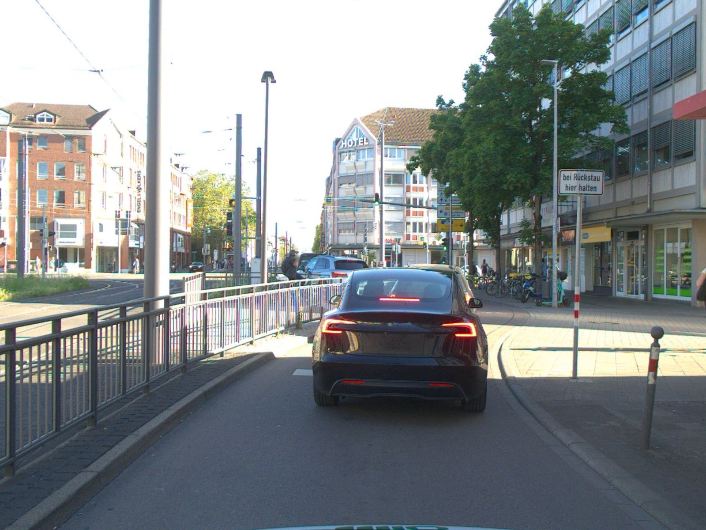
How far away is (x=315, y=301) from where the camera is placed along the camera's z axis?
15.2m

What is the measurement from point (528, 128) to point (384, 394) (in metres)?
24.4

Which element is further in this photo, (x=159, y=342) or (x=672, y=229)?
(x=672, y=229)

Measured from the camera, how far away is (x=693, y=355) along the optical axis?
11966mm

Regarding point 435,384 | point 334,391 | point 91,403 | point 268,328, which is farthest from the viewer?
point 268,328

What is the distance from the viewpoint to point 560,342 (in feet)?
45.7

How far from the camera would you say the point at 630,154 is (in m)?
31.2

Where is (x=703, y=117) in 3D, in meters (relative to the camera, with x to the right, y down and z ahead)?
(4.69, -1.87, 9.50)

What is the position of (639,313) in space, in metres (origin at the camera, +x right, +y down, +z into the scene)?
(8.97, 1.45, 22.33)

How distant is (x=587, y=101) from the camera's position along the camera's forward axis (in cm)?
2894

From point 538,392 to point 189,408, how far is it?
4.08 m

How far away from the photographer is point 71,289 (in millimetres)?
31793

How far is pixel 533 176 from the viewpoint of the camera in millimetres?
29527

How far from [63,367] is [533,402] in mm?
4923

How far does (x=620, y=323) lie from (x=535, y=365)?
930 centimetres

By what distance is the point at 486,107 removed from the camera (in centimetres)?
2869

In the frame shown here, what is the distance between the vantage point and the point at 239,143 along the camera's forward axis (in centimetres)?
2590

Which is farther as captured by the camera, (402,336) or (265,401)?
(265,401)

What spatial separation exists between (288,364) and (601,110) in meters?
22.9

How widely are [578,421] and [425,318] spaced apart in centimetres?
177

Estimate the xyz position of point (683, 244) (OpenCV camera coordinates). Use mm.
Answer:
(13575, -806, 29202)

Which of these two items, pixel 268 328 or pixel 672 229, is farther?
pixel 672 229

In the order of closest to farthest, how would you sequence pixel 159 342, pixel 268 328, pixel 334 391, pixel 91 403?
pixel 91 403 → pixel 334 391 → pixel 159 342 → pixel 268 328
